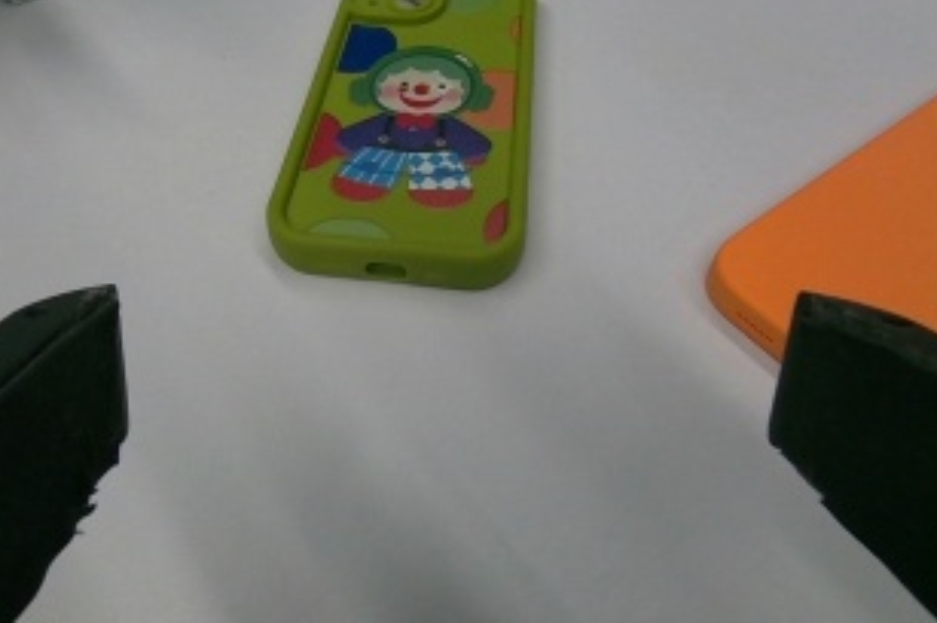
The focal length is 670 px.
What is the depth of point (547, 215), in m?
0.203
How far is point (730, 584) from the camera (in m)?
0.139
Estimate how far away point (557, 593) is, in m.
0.140
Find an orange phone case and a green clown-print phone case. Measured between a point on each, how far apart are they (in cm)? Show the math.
Orange phone case: pixel (895, 236), depth ≈ 17.9 cm
Green clown-print phone case: pixel (398, 203), depth ≈ 19.5 cm
Gap in the image plane ≈ 13.6 cm
Depth gap = 19.5 − 17.9 = 1.6 cm
Straight-line distance = √(gap in the image plane² + depth gap²) = √(13.6² + 1.6²) = 13.7 cm
